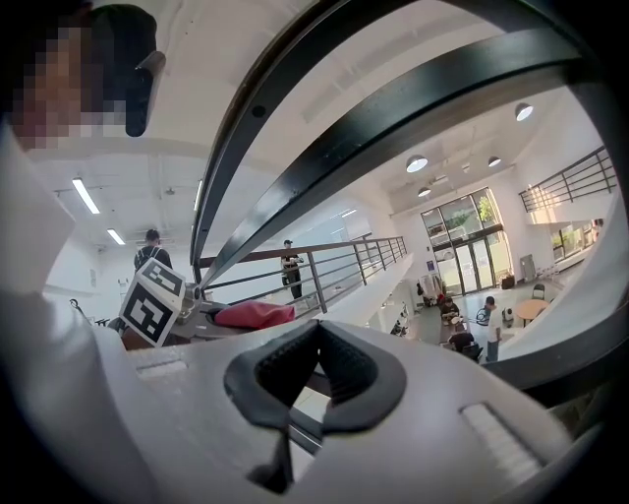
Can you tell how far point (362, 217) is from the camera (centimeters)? The depth is 466.8 cm.
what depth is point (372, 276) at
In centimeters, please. 319.5 cm from the camera.
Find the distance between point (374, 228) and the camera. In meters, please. Point (374, 228) sits about 4.447 m away.
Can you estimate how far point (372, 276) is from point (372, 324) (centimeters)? About 110.8 cm, straight-line.
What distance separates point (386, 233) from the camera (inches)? That's 203.9 in.
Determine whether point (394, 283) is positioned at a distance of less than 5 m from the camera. yes
